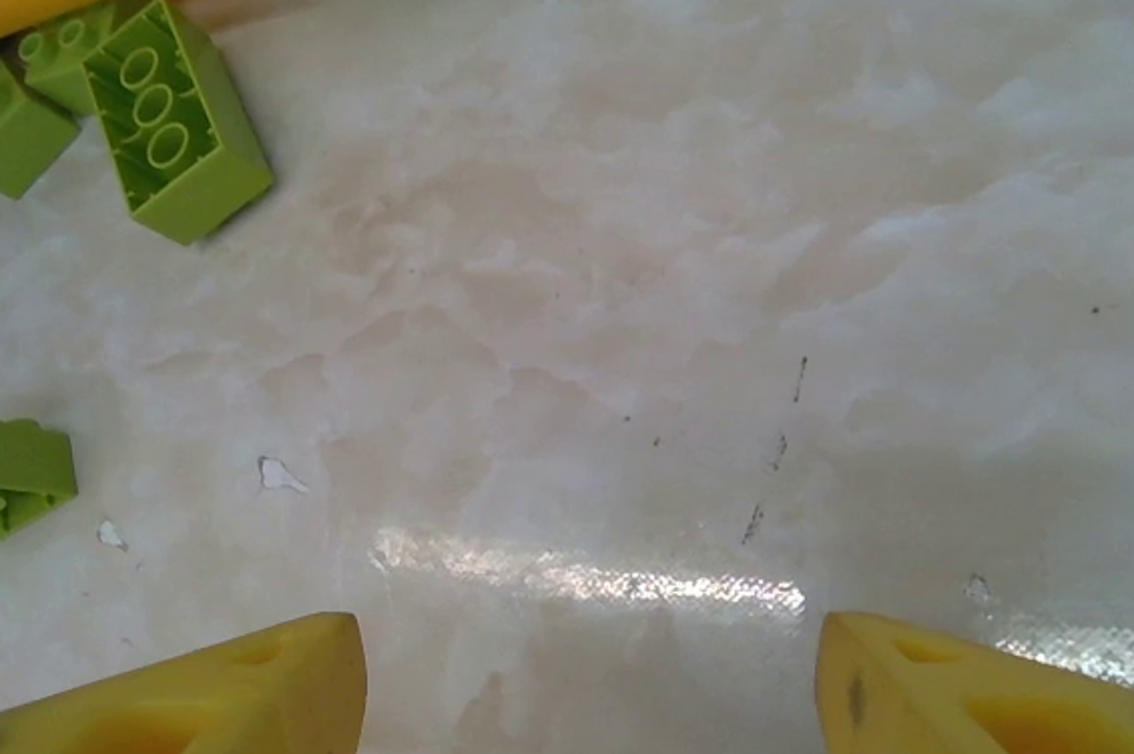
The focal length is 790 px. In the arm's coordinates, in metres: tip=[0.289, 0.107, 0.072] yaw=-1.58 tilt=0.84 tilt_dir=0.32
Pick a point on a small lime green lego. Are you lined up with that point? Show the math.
Small lime green lego: at (5, 135)
Going straight down, the gripper lands at: (700, 642)
Gap right in the image ~ -0.202 m
Gap up in the image ~ 0.144 m
Image right, in the arm's axes = (cos(yaw), sin(yaw)) = (cos(-1.58), sin(-1.58)) = (-0.009, -1.000)
Image up, in the arm's axes = (-sin(yaw), cos(yaw)) = (1.000, -0.009)
Move = gap right * image right + gap up * image up = -0.202 * (-0.009, -1.000) + 0.144 * (1.000, -0.009) = (0.146, 0.201) m
Target = tip + move = (0.289, 0.107) + (0.146, 0.201) = (0.435, 0.308) m
Distance to move = sqrt(0.146**2 + 0.201**2) = 0.248 m
Lined up (within 0.02 m)? 0.248 >= 0.02, so no
